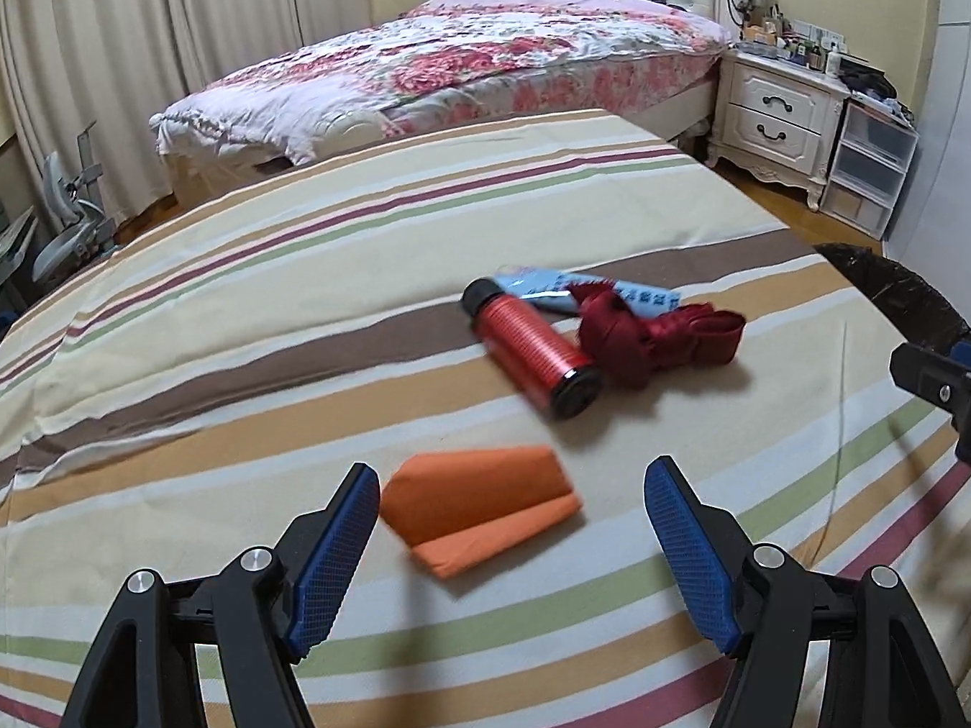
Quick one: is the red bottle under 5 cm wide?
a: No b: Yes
b
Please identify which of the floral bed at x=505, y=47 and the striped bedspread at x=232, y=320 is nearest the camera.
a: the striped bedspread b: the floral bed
a
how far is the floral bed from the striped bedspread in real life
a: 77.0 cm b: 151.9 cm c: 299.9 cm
a
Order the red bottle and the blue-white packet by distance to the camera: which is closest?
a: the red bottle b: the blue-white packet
a
